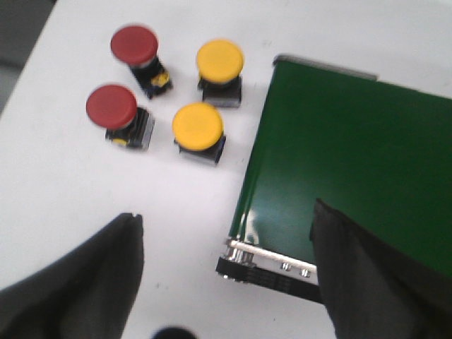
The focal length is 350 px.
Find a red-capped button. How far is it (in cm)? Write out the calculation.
Location: (111, 104)
Edges: (86, 107), (136, 107)
Apparent size = 136 - 86 = 50 px
True size: about 3.7 cm
Distance = focal length * true size / apparent size = 350 * 3.7 / 50 = 25.9 cm
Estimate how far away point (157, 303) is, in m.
0.301
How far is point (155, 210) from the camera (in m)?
0.320
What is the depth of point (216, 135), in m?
0.262
